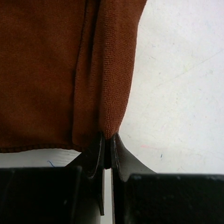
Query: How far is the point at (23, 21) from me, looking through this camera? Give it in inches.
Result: Approximately 5.4 inches
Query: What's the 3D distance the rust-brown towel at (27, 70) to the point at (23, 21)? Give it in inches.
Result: Approximately 1.4 inches
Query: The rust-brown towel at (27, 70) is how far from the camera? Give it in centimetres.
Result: Approximately 14.1 centimetres
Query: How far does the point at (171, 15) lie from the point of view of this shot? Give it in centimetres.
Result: Approximately 21.9 centimetres
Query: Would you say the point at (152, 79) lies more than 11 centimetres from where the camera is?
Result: Yes
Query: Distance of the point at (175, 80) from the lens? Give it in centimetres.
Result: Approximately 23.5 centimetres
